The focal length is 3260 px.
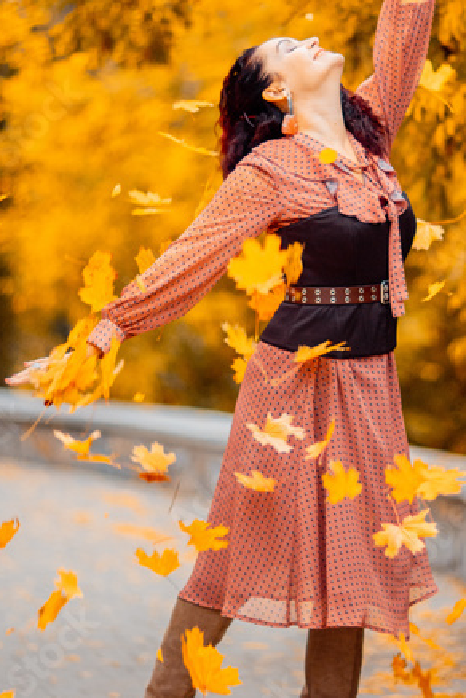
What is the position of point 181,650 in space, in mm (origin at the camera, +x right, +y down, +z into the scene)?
(-125, 732, 7926)

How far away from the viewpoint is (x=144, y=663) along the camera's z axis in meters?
12.2

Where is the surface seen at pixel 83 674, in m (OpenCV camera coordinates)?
(-0.53, 1.17, 11.75)

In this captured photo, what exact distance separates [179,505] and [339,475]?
1274cm

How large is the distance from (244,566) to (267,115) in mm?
1134

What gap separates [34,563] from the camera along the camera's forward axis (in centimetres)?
1590

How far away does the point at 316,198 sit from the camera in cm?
779

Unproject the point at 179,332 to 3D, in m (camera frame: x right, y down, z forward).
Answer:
(-0.46, -0.14, 27.79)

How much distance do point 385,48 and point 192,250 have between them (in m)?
0.95

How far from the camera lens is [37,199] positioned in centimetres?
2558

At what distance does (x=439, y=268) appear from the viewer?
60.8ft

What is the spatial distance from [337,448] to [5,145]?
757 inches

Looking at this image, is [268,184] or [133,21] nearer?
[268,184]

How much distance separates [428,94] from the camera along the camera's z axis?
1061 centimetres

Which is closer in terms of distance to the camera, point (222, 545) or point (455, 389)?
point (222, 545)

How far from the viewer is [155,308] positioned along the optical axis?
7.72 m

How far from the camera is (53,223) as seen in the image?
971 inches

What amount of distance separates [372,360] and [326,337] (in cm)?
20

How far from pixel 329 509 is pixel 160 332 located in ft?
63.4

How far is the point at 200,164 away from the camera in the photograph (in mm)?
22597

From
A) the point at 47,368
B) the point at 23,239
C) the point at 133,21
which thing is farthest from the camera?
the point at 23,239

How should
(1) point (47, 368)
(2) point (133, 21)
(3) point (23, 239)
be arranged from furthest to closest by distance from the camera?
1. (3) point (23, 239)
2. (2) point (133, 21)
3. (1) point (47, 368)
